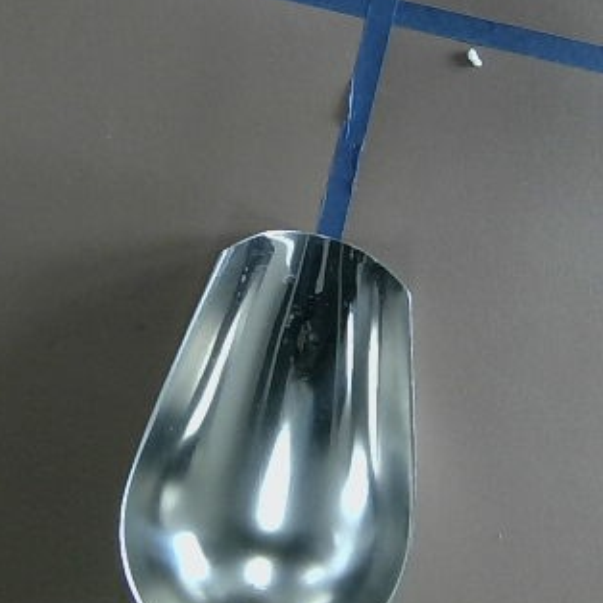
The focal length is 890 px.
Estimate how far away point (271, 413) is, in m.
0.317
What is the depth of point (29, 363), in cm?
33.6
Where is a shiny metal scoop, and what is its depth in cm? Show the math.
Pixel: (265, 523)
Endpoints: (154, 414), (411, 500)
Span in pixels = sqrt((411 - 154)^2 + (500 - 414)^2) = 271 px
True span ≈ 9.6 cm
Distance = focal length * true span / span in pixels = 890 * 9.6 / 271 = 31.5 cm
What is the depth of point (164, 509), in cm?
30.8
